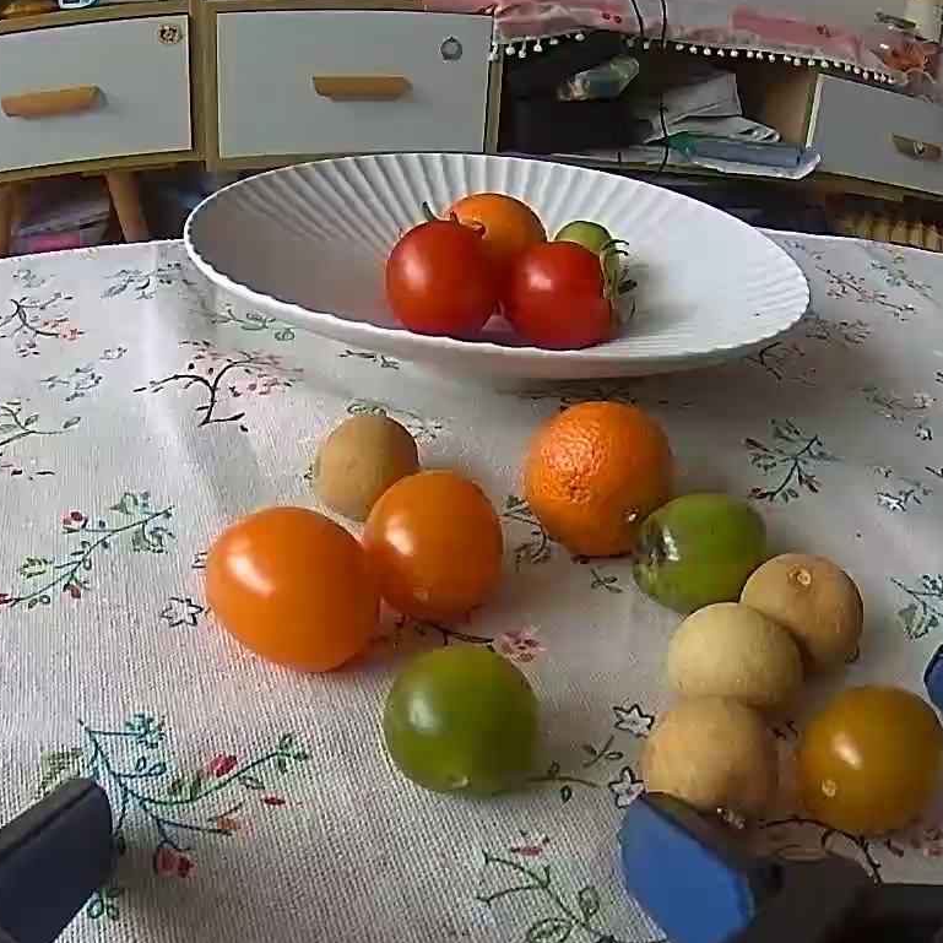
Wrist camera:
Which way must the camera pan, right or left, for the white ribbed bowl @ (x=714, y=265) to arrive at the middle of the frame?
right
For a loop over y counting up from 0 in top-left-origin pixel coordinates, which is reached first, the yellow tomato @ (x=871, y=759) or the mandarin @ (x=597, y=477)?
the mandarin
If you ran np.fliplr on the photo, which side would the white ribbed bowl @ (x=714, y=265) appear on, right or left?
left
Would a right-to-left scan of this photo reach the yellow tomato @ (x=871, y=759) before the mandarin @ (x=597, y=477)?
yes
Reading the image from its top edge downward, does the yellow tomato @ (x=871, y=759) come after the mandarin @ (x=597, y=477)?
yes
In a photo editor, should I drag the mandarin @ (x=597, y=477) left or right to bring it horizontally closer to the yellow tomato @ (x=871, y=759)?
right
